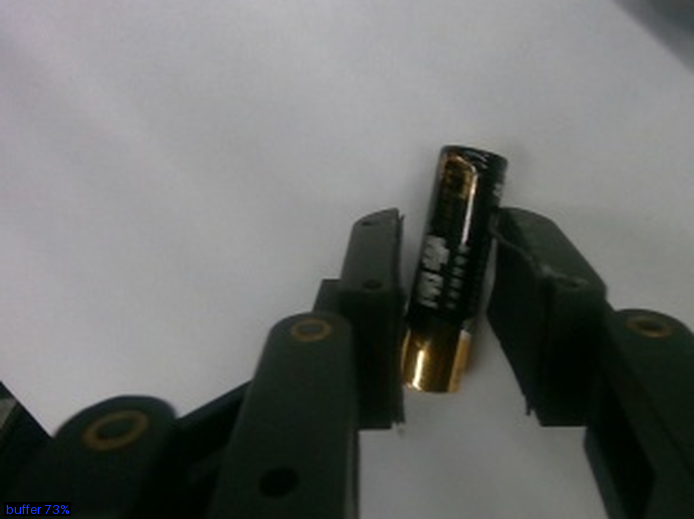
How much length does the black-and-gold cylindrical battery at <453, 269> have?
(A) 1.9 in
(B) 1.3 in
A
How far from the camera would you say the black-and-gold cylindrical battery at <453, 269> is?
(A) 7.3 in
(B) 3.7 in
B
